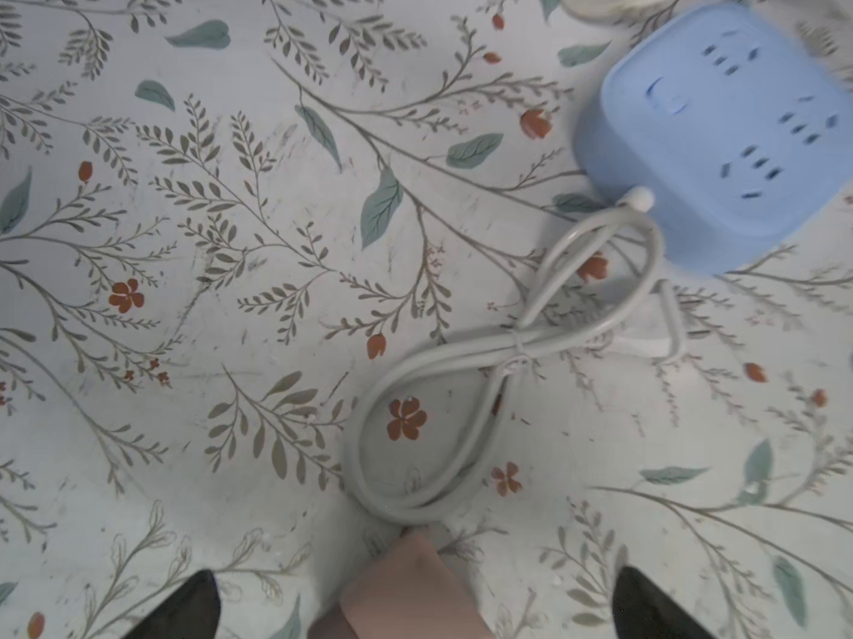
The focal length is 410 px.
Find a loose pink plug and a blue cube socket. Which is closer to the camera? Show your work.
Loose pink plug: at (400, 624), depth ≈ 12.4 cm
Blue cube socket: at (726, 136), depth ≈ 16.6 cm
Depths: 12.4 < 16.6
Closer to the camera: loose pink plug
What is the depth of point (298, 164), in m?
0.191
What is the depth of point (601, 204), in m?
0.192
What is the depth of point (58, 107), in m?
0.195
